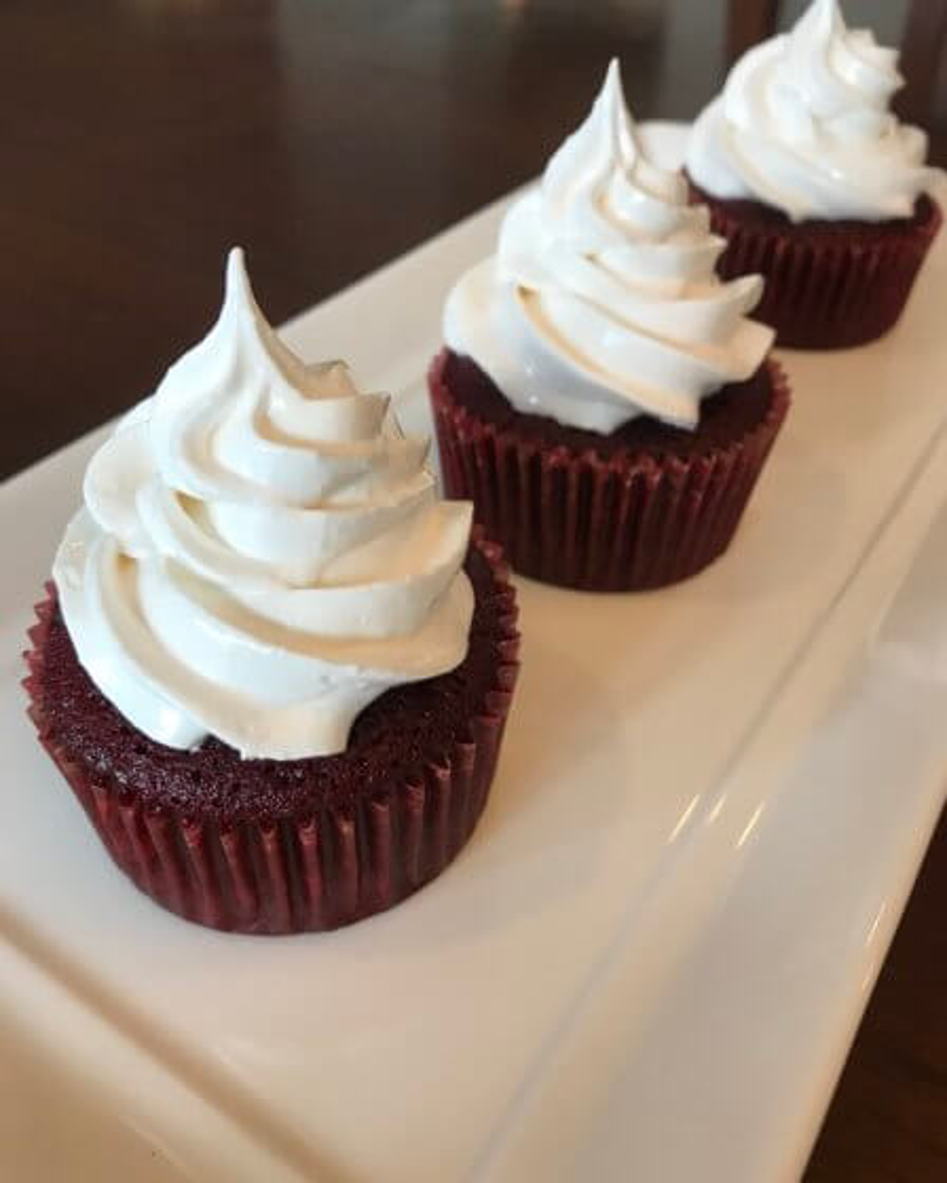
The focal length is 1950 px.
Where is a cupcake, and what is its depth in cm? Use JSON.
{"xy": [273, 645], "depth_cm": 25.7}
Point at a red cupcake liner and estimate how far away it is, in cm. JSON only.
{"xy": [299, 846], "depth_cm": 26.9}
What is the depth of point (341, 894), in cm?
27.8
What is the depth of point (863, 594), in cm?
33.7
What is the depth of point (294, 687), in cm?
26.0
